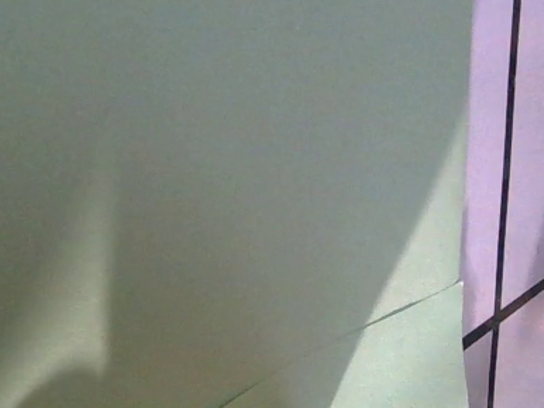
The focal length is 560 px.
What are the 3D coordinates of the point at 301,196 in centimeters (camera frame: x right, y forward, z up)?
(0.5, 8.6, 0.1)

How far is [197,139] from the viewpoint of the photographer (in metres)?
0.072

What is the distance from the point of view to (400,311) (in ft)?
0.353

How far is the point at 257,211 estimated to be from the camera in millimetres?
80

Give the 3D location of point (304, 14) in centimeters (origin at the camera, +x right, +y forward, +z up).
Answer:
(0.5, 8.2, 2.7)

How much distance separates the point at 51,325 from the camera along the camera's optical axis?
0.202 feet

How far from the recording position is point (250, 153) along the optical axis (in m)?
0.078

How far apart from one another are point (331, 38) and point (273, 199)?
26 millimetres

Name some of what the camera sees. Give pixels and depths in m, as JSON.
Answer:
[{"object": "paper", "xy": [150, 126], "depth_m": 0.067}]

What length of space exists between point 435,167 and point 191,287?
5.9 centimetres

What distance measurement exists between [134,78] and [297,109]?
0.027 metres

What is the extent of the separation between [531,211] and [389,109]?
7.5cm

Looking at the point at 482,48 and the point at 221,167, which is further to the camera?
the point at 482,48

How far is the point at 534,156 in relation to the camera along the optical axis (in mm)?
146

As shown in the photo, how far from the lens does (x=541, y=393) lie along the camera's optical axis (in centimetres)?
18.0

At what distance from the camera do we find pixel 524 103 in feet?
0.450

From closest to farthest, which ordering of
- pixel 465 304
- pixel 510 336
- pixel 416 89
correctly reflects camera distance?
pixel 416 89, pixel 465 304, pixel 510 336

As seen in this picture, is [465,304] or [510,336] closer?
[465,304]
